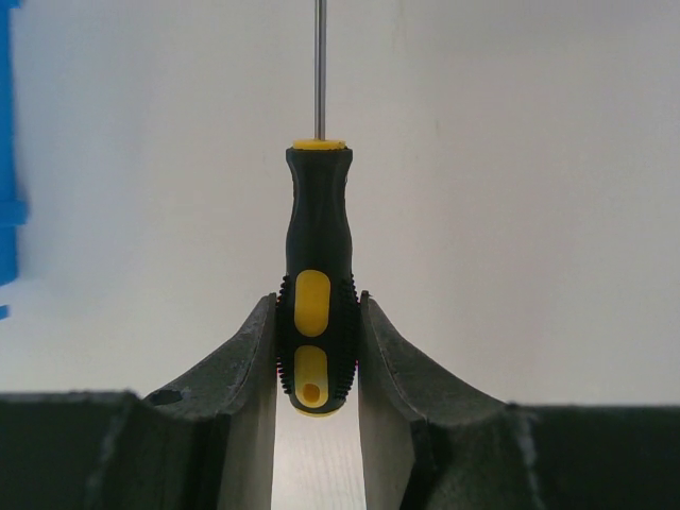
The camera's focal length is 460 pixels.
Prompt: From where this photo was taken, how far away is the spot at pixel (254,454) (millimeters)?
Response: ~85 millimeters

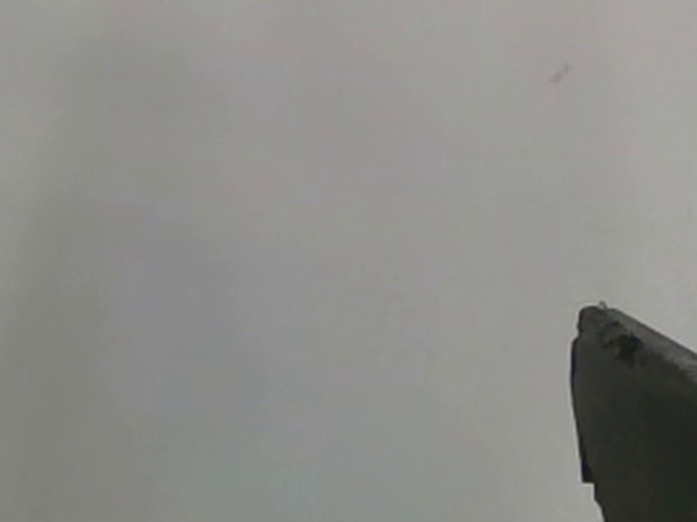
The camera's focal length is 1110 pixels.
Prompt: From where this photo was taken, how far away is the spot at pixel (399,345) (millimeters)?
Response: ~266 millimeters

